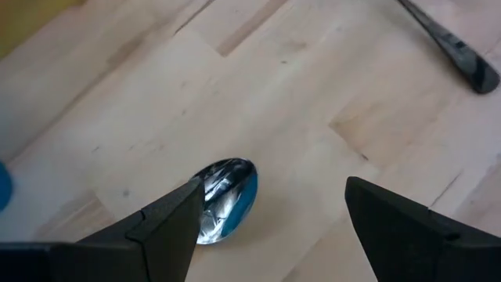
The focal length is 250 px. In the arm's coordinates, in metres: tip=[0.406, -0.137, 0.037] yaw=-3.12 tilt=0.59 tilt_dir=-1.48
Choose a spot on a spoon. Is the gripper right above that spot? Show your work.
Spoon: at (228, 176)
Spot straight below the gripper: (273, 193)
Offset right in the picture ≈ -0.024 m
Offset up in the picture ≈ 0.008 m
Picture right, in the arm's axes = (cos(yaw), sin(yaw)) = (cos(-3.12), sin(-3.12)) = (-1.000, -0.022)
Picture up, in the arm's axes = (-sin(yaw), cos(yaw)) = (0.022, -1.000)
Move = offset right · picture right + offset up · picture up = -0.024 · (-1.000, -0.022) + 0.008 · (0.022, -1.000) = (0.024, -0.007) m
Goal = tip + move = (0.406, -0.137) + (0.024, -0.007) = (0.430, -0.144) m
Distance to move = √(0.024² + (-0.007)²) = 0.025 m
Lined up (within 0.02 m)? 0.025 ≥ 0.02, so no
